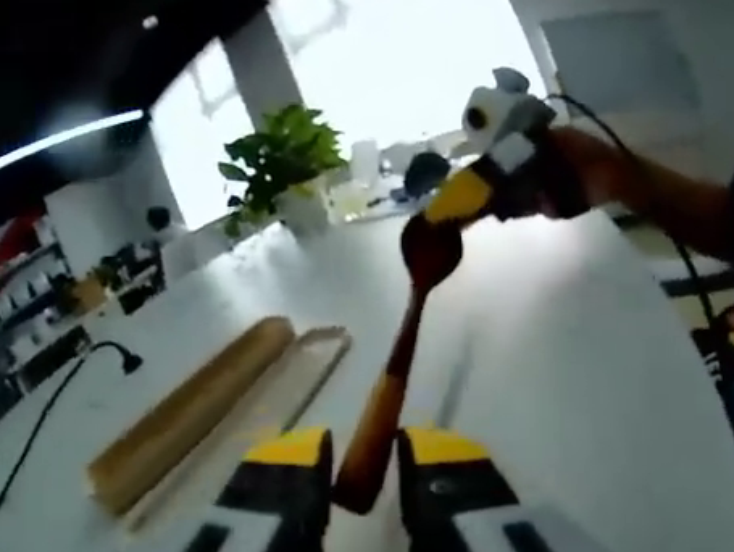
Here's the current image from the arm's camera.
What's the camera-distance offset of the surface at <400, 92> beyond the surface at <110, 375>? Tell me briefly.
1757mm behind.
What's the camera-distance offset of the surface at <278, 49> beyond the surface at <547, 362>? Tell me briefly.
2147mm behind.
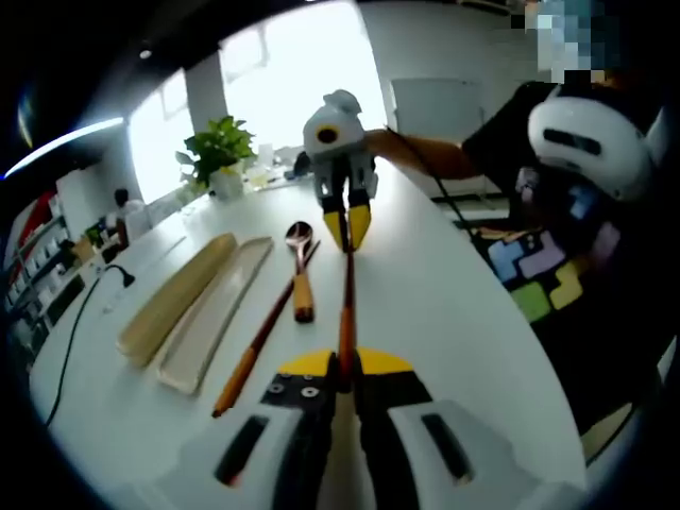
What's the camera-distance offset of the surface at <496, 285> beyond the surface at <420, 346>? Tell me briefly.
26mm behind.
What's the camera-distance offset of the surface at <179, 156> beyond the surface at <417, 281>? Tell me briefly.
540mm behind.
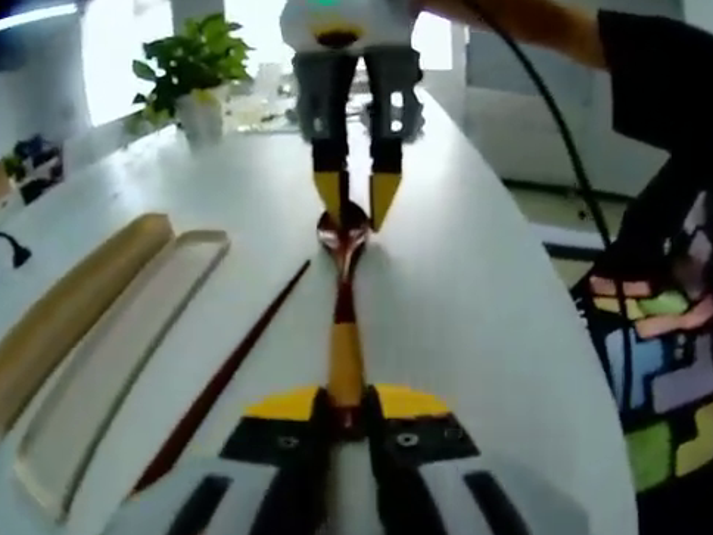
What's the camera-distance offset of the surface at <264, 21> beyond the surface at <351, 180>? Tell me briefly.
1440mm behind.
